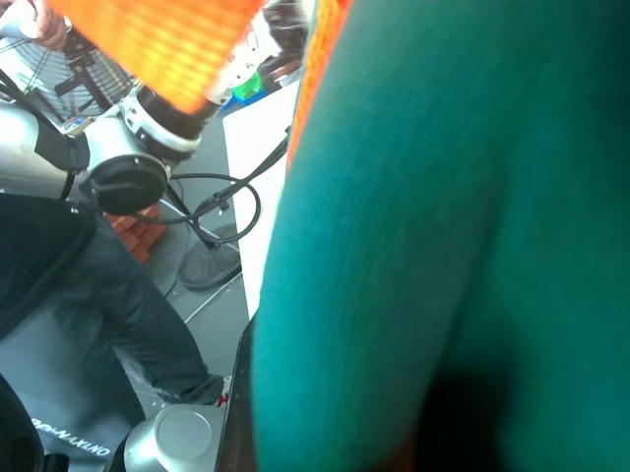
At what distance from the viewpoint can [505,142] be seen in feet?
0.174

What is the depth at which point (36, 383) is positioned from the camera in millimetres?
541

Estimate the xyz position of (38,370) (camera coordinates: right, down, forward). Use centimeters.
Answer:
(-38.2, 19.0, 54.0)

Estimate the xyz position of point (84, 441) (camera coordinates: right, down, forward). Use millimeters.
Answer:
(-343, 313, 582)

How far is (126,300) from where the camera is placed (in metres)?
0.702

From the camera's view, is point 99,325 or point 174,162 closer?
point 174,162

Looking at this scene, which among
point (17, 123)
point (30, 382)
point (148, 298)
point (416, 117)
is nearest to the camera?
point (416, 117)

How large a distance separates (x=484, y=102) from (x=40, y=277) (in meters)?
0.634

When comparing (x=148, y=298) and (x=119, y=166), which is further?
(x=148, y=298)

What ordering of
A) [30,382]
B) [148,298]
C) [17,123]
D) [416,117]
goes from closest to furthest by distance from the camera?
[416,117]
[17,123]
[30,382]
[148,298]

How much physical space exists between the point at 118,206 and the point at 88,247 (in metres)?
0.352

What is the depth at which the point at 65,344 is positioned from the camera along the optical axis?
1.863ft

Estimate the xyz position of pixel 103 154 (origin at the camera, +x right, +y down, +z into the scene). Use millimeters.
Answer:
(-164, -64, 306)

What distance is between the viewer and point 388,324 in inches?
2.19

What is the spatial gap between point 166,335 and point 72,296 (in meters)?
0.263

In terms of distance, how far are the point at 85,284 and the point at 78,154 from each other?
376 mm

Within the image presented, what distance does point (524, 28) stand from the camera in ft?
0.163

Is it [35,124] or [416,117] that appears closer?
[416,117]

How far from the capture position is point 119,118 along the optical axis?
31.5cm

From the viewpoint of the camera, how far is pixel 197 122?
31.2 cm

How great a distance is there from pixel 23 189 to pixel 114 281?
0.409 m

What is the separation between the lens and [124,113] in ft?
1.023

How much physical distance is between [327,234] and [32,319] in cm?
62.4
